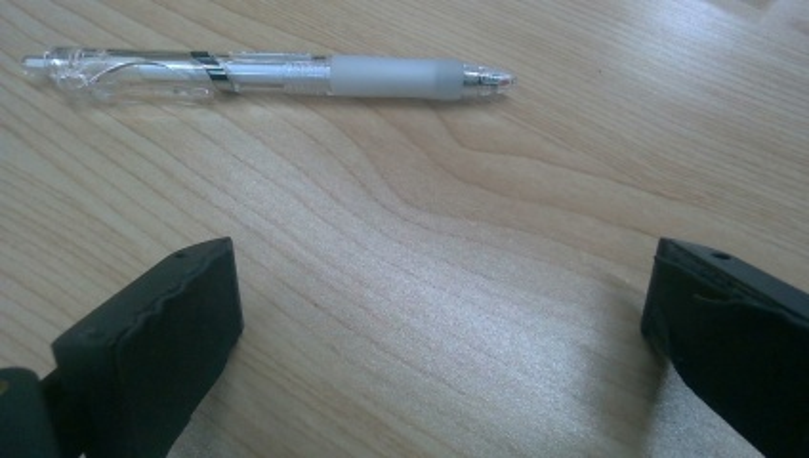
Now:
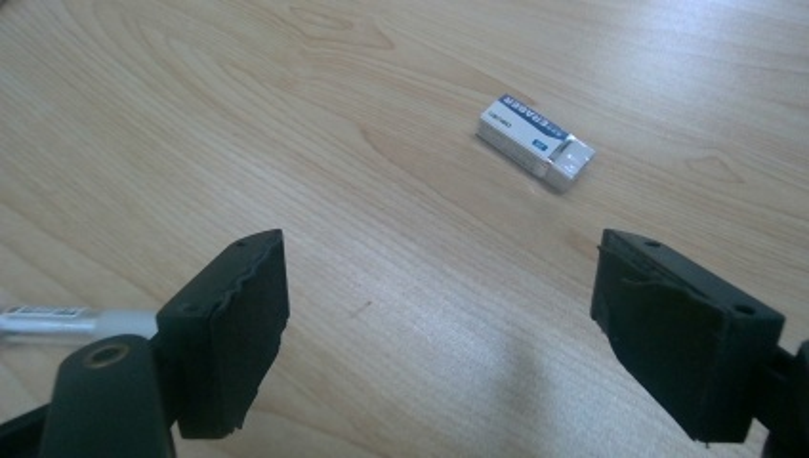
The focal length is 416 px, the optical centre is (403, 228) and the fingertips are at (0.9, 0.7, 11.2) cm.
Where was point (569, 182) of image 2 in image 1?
out of view
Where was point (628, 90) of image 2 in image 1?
out of view
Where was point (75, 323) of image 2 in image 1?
[307, 65]
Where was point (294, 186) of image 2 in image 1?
out of view
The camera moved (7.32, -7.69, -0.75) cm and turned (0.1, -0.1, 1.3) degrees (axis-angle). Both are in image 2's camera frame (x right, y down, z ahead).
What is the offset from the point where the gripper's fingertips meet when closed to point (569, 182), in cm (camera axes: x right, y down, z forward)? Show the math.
Same point in image 1: out of view, so can't triangulate
Depth by eye ≈ 15.2 cm
Right of the camera = (x - centre x) · depth / focal length = (569 - 403) · 15.2 / 416 = 6.1 cm
Down from the camera = (y - centre y) · depth / focal length = (182 - 228) · 15.2 / 416 = -1.7 cm
From the fingertips = (right, down, depth) - fingertips = (6.1, -1.7, 15.2) - (0.9, 0.7, 11.2) = (5.2, -2.4, 4.0) cm
Between the fingers? no
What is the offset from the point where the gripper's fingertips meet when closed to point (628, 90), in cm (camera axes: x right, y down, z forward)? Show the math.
Same point in image 1: out of view, so can't triangulate
Depth by eye ≈ 18.1 cm
Right of the camera = (x - centre x) · depth / focal length = (628 - 403) · 18.1 / 416 = 9.8 cm
Down from the camera = (y - centre y) · depth / focal length = (90 - 228) · 18.1 / 416 = -6.0 cm
From the fingertips = (right, down, depth) - fingertips = (9.8, -6.0, 18.1) - (0.9, 0.7, 11.2) = (8.9, -6.7, 6.9) cm
Between the fingers? no
